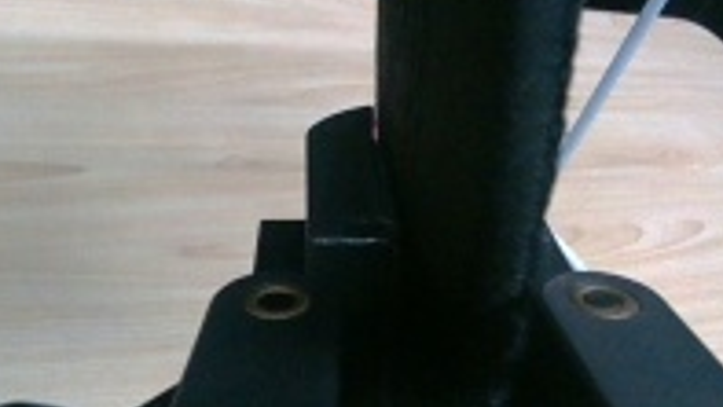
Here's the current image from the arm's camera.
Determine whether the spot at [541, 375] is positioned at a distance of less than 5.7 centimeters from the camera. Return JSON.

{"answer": false}

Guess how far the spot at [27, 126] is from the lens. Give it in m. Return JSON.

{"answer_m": 0.352}

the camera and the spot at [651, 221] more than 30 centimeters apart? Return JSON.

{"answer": true}

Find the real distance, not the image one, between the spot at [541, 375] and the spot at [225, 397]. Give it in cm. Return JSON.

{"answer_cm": 3.1}

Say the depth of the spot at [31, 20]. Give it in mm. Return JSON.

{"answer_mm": 413}

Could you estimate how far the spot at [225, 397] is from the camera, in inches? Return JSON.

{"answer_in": 2.5}

